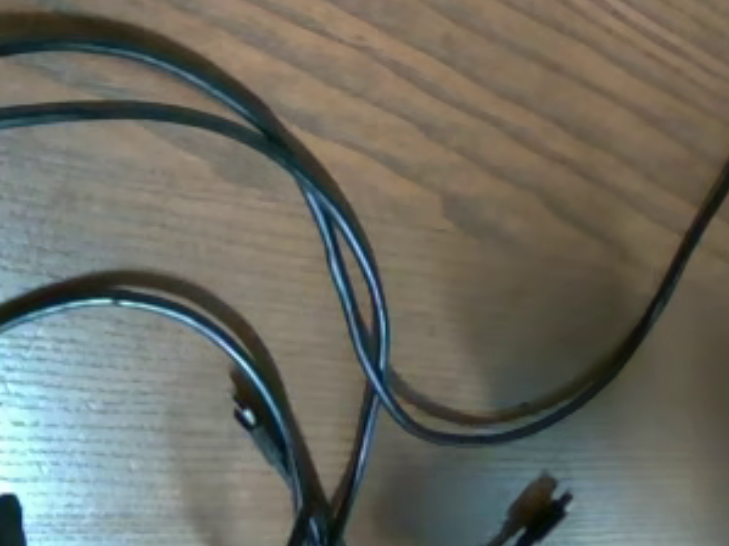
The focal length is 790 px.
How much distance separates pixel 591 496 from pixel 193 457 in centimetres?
20.1

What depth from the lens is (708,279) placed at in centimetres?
35.2

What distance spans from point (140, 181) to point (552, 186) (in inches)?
5.80

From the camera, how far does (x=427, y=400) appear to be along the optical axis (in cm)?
29.5

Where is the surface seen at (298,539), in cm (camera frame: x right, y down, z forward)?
(-2.3, 9.4, 28.3)

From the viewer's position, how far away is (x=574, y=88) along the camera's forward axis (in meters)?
0.28

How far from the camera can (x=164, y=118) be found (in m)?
0.21

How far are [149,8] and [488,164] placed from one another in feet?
0.40

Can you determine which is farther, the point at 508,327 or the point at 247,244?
the point at 508,327

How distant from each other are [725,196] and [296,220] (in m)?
0.20

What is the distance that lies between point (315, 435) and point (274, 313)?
5.2 centimetres

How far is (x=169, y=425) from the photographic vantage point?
0.25 metres

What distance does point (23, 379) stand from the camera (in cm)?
21.9

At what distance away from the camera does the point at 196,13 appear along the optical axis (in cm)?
20.4

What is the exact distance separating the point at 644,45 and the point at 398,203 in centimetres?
11.2

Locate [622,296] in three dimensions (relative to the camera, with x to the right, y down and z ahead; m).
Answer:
(0.107, 0.010, 0.327)

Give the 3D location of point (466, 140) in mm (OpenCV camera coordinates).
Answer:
(34, -44, 260)

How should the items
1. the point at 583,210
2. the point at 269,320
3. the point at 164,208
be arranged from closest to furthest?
1. the point at 164,208
2. the point at 269,320
3. the point at 583,210

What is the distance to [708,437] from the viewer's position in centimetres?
40.1

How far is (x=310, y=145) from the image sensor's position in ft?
0.77

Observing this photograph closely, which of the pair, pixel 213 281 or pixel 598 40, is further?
pixel 598 40

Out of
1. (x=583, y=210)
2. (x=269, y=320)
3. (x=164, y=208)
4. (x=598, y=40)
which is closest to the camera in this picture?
(x=164, y=208)

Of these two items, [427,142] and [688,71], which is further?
[688,71]
